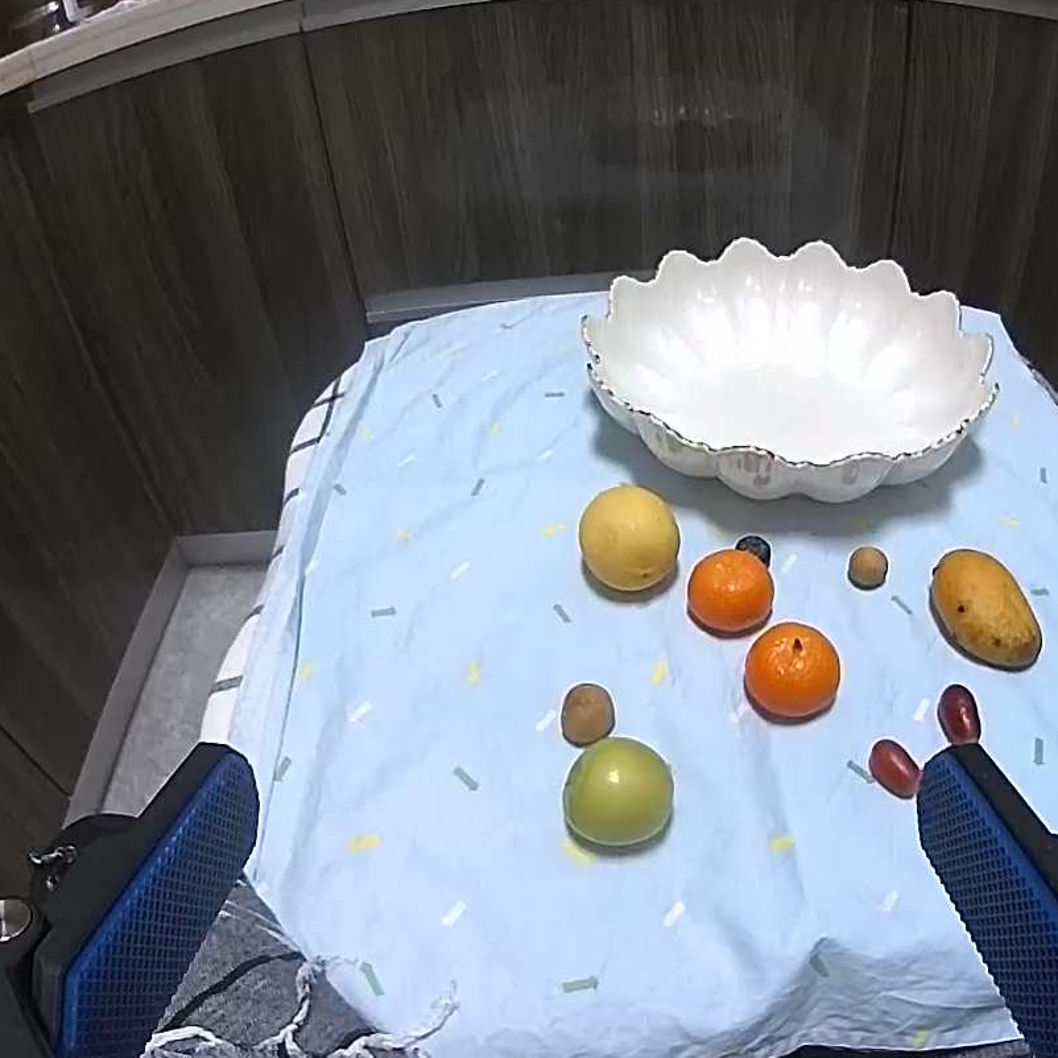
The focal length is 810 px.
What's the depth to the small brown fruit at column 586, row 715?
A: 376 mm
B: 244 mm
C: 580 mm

A: 376 mm

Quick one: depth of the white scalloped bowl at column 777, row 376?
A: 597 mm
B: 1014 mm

A: 597 mm

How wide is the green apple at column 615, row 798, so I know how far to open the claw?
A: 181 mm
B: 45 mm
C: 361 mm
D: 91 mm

B: 45 mm

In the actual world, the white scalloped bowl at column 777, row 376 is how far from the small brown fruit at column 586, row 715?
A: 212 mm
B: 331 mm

B: 331 mm

